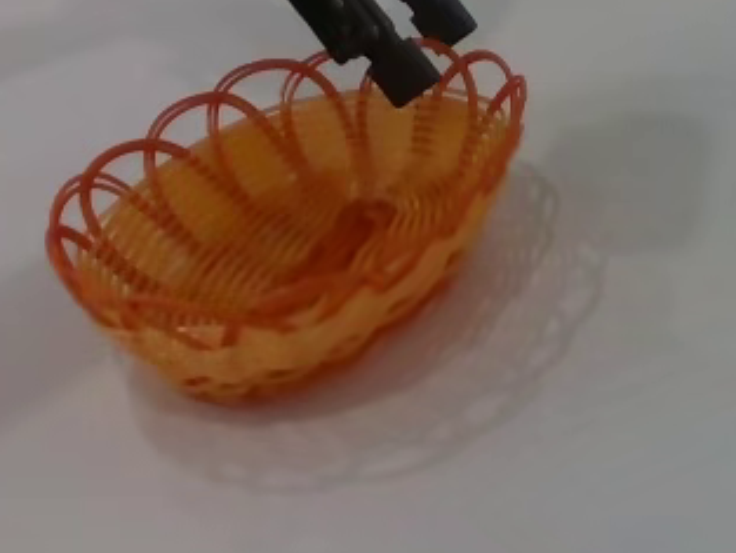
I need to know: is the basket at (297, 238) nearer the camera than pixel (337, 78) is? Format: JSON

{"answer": true}

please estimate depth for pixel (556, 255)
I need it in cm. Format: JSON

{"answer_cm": 44.3}

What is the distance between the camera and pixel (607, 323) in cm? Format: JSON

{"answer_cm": 40.8}

